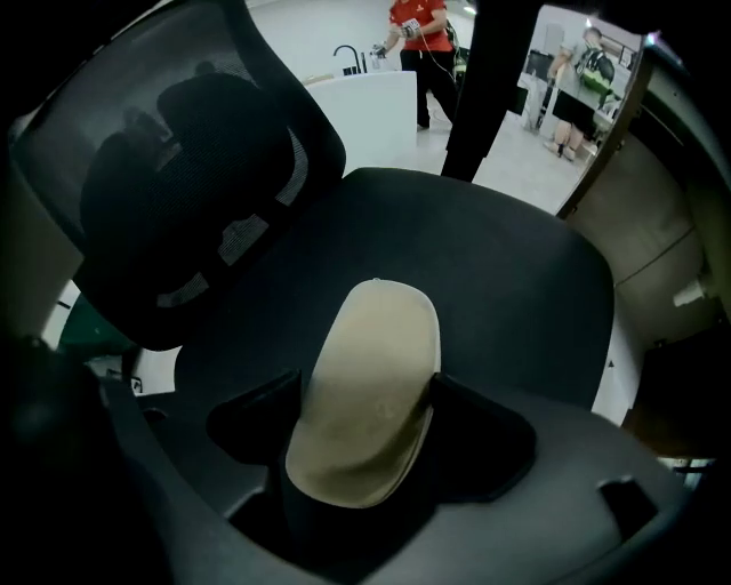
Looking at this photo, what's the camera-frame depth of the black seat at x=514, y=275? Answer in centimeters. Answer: About 12.2 cm
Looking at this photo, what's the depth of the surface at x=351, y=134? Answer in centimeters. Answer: About 83.9 cm
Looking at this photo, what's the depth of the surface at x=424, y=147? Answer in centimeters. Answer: About 113.8 cm
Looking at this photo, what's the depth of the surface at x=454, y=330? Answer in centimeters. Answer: About 12.2 cm
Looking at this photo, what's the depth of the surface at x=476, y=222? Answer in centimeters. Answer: About 15.6 cm
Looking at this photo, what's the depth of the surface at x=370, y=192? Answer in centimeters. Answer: About 23.1 cm
